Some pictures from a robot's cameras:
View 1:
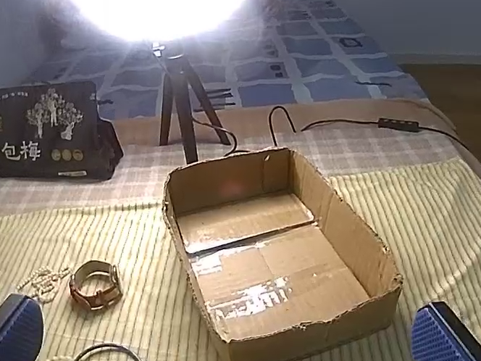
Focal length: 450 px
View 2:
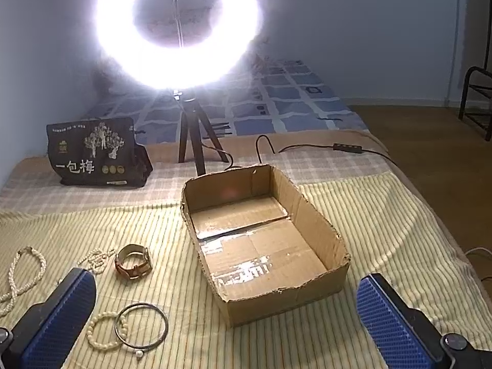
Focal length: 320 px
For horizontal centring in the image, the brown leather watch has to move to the right.
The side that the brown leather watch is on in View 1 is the left.
